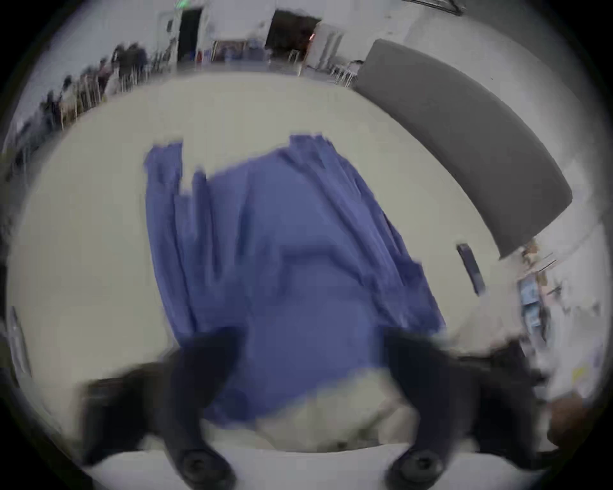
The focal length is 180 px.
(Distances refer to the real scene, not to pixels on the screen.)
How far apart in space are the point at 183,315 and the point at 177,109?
628mm

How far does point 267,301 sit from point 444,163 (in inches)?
39.27

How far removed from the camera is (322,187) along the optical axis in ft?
1.026

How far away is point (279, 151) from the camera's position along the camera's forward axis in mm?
356

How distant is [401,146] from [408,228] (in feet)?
1.538

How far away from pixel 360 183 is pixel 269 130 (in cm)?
27.0

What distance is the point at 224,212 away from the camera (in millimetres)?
251

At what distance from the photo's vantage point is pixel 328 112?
0.572 meters

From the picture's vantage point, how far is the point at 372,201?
32.9cm

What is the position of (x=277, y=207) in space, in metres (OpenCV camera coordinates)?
(-0.047, -0.061, 0.281)

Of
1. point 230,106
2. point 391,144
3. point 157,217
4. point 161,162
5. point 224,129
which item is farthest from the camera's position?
point 391,144

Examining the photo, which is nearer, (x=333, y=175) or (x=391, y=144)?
(x=333, y=175)

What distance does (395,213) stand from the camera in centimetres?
36.6

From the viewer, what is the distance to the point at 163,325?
0.538 feet

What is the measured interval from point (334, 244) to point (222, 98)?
664 mm

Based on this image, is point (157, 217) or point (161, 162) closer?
point (157, 217)

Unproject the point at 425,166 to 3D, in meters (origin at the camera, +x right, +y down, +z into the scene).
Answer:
(0.470, -0.315, 0.581)

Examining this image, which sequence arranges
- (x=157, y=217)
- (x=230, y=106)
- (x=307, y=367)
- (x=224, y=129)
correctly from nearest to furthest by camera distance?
(x=307, y=367) < (x=157, y=217) < (x=224, y=129) < (x=230, y=106)

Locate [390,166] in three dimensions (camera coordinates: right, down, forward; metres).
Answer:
(0.248, -0.234, 0.471)

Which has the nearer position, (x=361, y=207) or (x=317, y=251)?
(x=317, y=251)

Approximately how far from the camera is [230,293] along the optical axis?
0.208 m

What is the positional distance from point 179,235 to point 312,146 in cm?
31.6

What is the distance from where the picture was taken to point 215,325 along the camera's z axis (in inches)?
7.28
